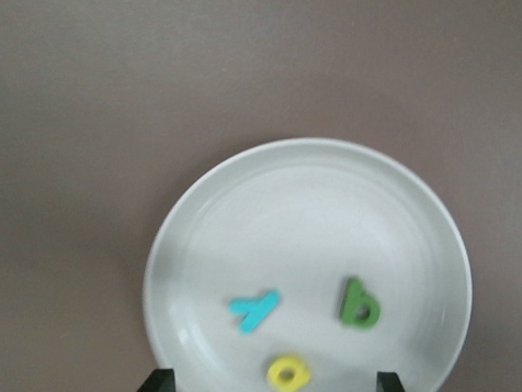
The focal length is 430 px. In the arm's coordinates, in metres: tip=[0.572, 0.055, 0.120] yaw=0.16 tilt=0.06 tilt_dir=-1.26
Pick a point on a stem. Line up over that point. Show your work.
Stem: pixel (359, 304)
Where the gripper would land: (286, 294)
Offset right in the picture ≈ 0.047 m
Offset up in the picture ≈ -0.008 m
Picture right, in the arm's axes = (cos(yaw), sin(yaw)) = (cos(0.16), sin(0.16)) = (0.987, 0.159)
Picture up, in the arm's axes = (-sin(yaw), cos(yaw)) = (-0.159, 0.987)
Move = offset right × picture right + offset up × picture up = 0.047 × (0.987, 0.159) + (-0.008) × (-0.159, 0.987) = (0.048, 0.000) m
New position = tip + move = (0.572, 0.055) + (0.048, 0.000) = (0.620, 0.055) m
Distance to move = √(0.048² + 0.000²) = 0.048 m
Lined up already (within 0.02 m)? 0.048 ≥ 0.02, so no
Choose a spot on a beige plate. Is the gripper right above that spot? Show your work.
Beige plate: pixel (227, 188)
Where the gripper would land: (286, 294)
Offset right in the picture ≈ -0.033 m
Offset up in the picture ≈ 0.070 m
Picture right, in the arm's axes = (cos(yaw), sin(yaw)) = (cos(0.16), sin(0.16)) = (0.987, 0.159)
Picture up, in the arm's axes = (-sin(yaw), cos(yaw)) = (-0.159, 0.987)
Move = offset right × picture right + offset up × picture up = -0.033 × (0.987, 0.159) + 0.070 × (-0.159, 0.987) = (-0.044, 0.064) m
New position = tip + move = (0.572, 0.055) + (-0.044, 0.064) = (0.528, 0.119) m
Distance to move = √((-0.044)² + 0.064²) = 0.078 m
Lined up (within 0.02 m)? 0.078 ≥ 0.02, so no
